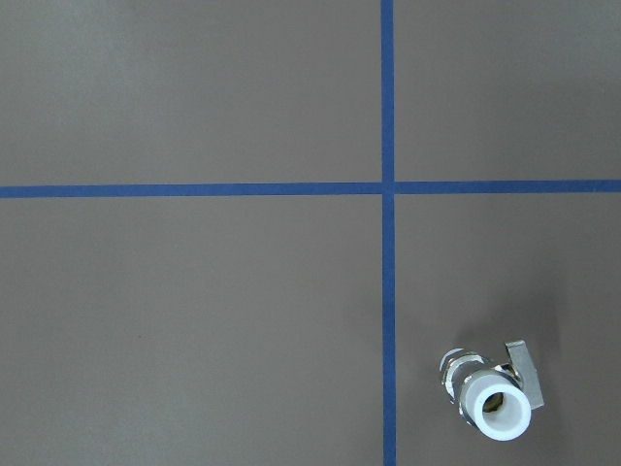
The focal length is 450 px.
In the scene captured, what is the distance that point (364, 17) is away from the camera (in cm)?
37.1

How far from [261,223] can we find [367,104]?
132 mm

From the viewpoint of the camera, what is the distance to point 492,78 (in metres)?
0.36

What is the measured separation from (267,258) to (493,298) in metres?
0.19

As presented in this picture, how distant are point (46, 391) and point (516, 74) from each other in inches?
18.71

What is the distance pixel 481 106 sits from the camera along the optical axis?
364 millimetres

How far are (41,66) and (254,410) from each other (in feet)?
1.14

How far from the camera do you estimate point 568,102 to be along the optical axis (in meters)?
0.36

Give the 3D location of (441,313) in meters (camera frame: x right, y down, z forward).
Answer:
(0.106, 0.063, 0.364)

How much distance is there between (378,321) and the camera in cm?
36.7

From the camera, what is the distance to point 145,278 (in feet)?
1.25

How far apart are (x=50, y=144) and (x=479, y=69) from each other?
0.37 meters

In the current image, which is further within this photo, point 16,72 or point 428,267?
point 16,72

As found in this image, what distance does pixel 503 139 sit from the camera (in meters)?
0.36

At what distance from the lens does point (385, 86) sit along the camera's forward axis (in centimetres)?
37.0

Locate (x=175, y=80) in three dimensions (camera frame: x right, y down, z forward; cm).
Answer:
(-11.5, -13.2, 38.3)

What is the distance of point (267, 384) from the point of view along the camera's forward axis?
1.224 ft

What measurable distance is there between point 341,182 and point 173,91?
16.3 centimetres

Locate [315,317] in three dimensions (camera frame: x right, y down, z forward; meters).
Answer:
(0.004, 0.069, 0.371)

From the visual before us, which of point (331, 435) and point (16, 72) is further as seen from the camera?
point (16, 72)
